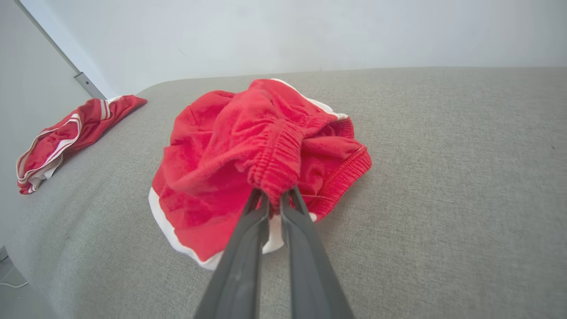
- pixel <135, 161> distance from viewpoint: 31 cm.
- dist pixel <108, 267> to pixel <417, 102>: 38 cm.
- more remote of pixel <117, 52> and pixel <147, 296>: Pixel <117, 52>.
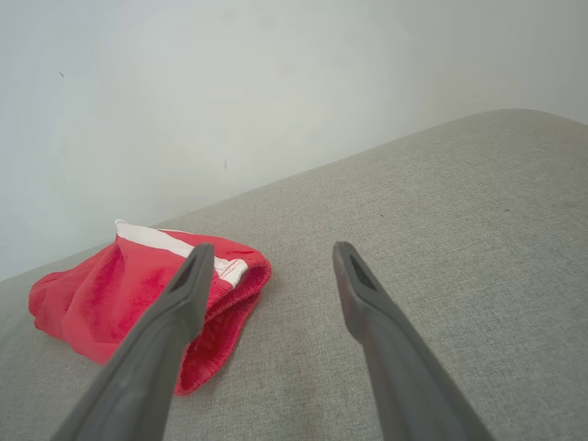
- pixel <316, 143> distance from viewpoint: 53 cm.
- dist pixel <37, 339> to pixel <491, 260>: 39 cm.
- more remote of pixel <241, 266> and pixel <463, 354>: Pixel <241, 266>.
